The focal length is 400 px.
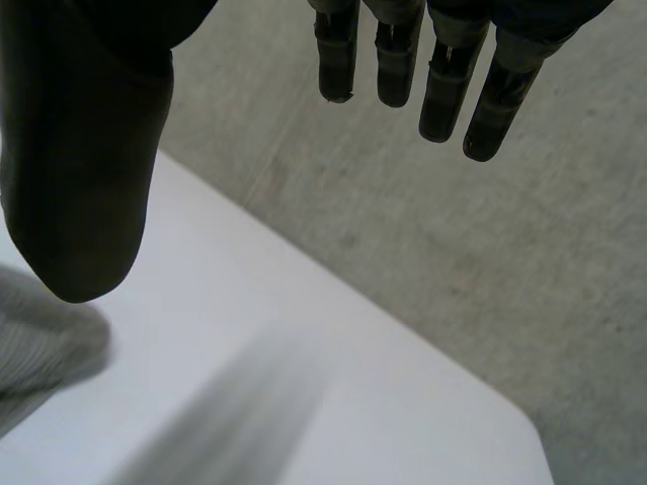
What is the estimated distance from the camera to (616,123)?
1.857 ft

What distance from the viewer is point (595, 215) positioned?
600mm

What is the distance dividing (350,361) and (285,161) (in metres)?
0.38

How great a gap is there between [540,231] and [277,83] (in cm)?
50.3

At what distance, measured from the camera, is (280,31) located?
26.69 inches

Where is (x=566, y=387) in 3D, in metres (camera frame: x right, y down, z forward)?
(0.409, 0.244, 0.671)

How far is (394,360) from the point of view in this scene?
600mm

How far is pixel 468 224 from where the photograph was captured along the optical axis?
25.96 inches

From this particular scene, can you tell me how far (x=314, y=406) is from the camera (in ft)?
1.40

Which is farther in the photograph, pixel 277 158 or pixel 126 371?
pixel 277 158

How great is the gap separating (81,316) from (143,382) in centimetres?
8.4

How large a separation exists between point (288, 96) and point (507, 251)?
17.96 inches

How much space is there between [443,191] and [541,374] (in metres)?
0.35

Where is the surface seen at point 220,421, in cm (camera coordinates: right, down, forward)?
(-9.1, 15.7, 34.9)

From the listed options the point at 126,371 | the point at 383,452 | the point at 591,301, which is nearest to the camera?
the point at 126,371

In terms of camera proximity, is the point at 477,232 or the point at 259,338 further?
the point at 477,232

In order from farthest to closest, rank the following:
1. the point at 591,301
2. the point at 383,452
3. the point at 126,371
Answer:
the point at 591,301 → the point at 383,452 → the point at 126,371

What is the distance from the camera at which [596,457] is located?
0.68 m

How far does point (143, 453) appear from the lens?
29.1 cm

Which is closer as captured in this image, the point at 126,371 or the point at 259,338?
the point at 126,371

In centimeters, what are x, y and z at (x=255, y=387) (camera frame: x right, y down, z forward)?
(-6.9, 14.7, 40.4)

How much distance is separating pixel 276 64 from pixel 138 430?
0.60 m

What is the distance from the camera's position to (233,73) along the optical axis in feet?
2.36
